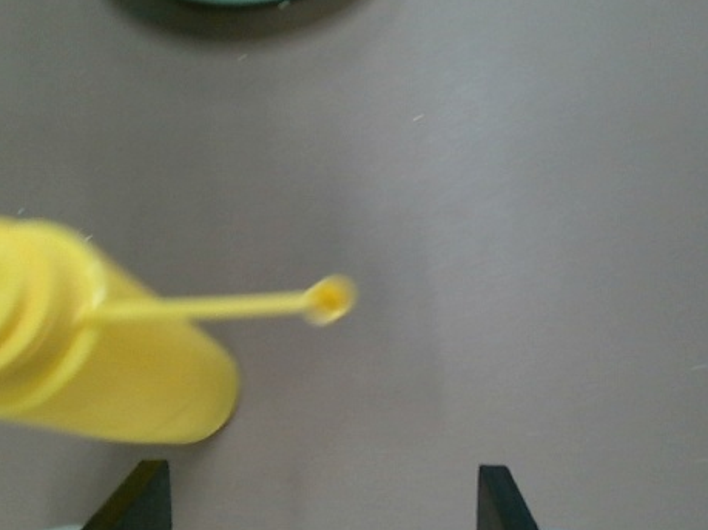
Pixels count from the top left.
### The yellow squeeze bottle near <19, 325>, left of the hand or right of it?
Left.

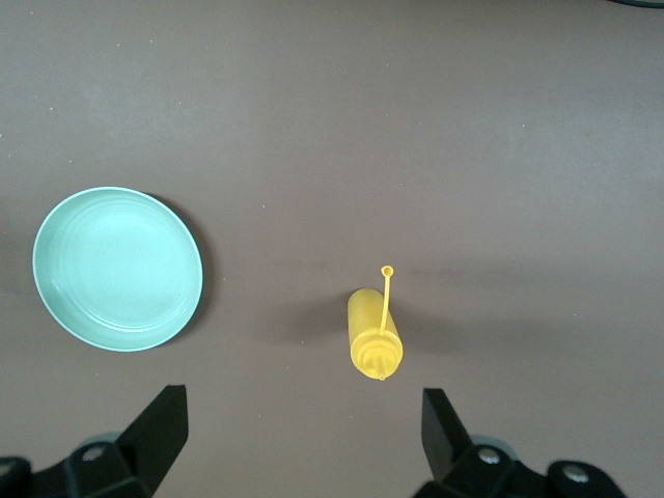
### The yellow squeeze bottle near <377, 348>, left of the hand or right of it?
Right.

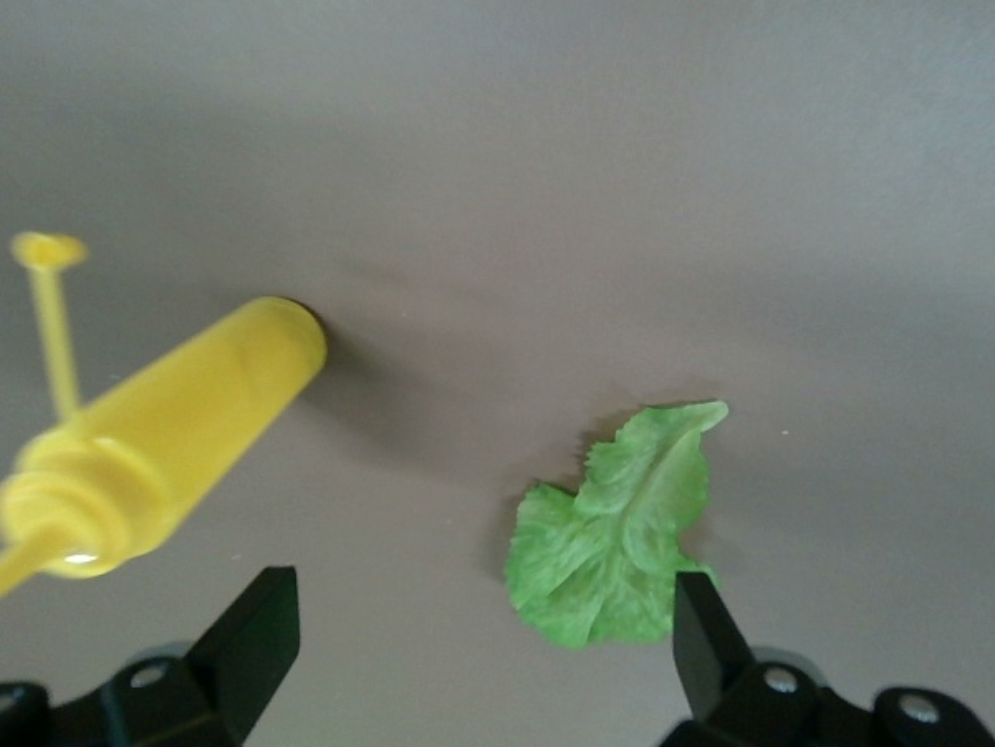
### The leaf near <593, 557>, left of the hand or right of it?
Right.

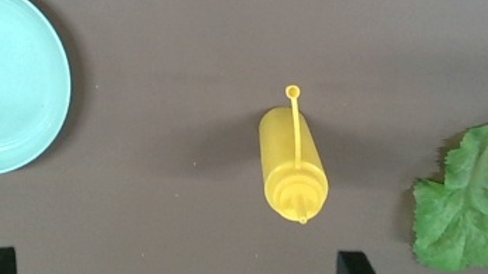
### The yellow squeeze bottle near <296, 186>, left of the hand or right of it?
Right.

